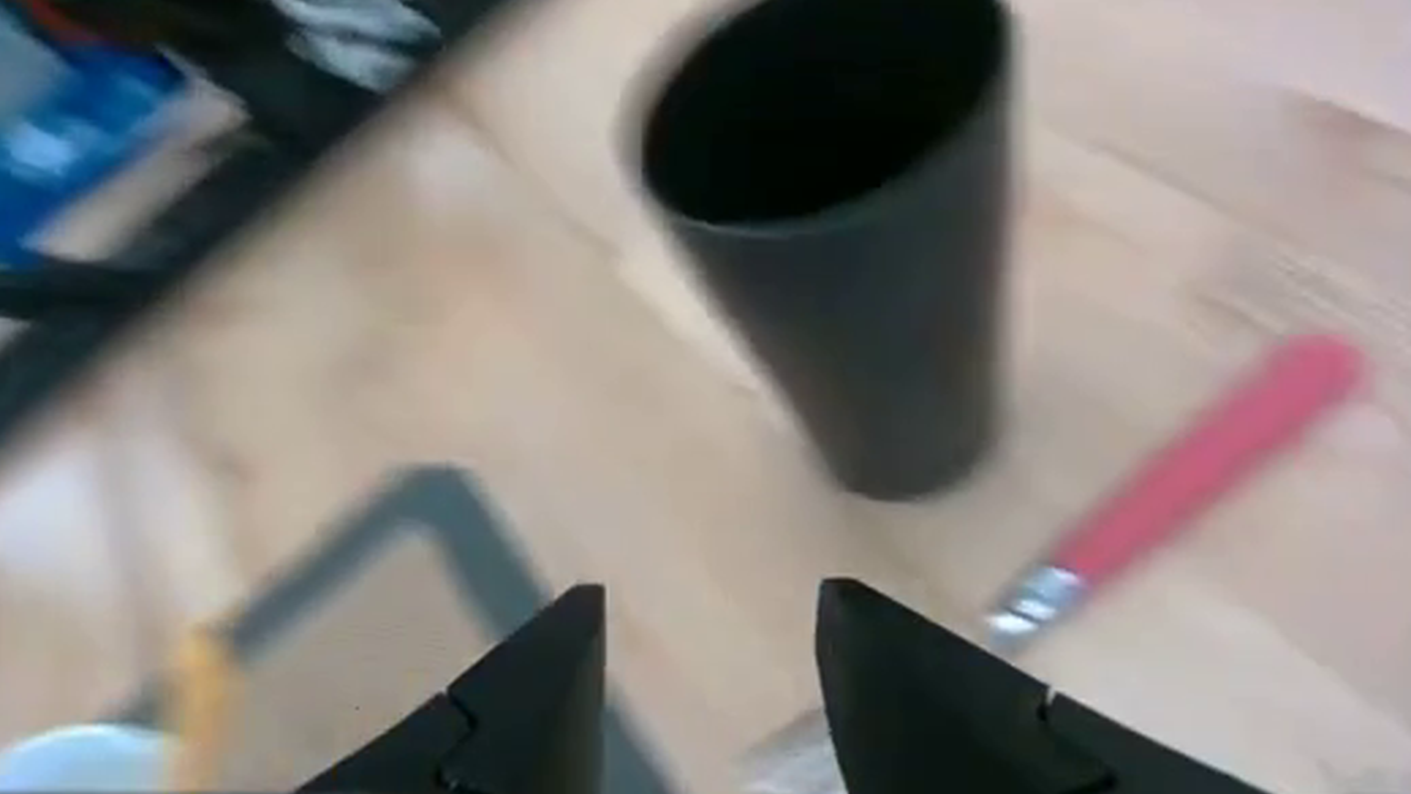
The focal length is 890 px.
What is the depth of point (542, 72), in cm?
45.1
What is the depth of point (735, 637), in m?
0.265
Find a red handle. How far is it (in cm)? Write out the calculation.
Pixel: (1262, 417)
Opposite edges: (1077, 576), (1344, 344)
Span in the image = √((1344 − 1077)² + (576 − 344)²) = 354 px
Actual span ≈ 9.5 cm
Distance = focal length × actual span / span in the image = 890 × 9.5 / 354 = 23.9 cm
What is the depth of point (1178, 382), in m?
0.246
